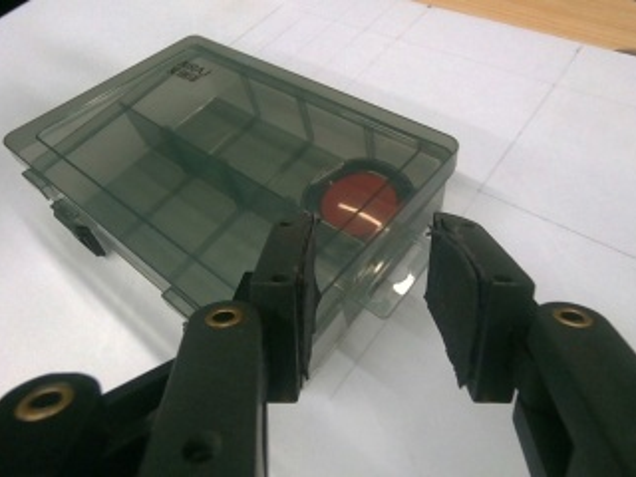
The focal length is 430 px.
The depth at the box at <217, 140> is 29 centimetres.
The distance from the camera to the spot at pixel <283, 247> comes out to 9 centimetres.
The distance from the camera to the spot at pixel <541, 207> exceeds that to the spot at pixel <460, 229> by 13 centimetres.
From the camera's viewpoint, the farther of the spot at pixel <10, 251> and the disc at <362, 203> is the spot at pixel <10, 251>.
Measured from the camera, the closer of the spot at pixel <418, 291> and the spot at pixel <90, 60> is the spot at pixel <418, 291>.
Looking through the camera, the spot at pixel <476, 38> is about 31 centimetres away.
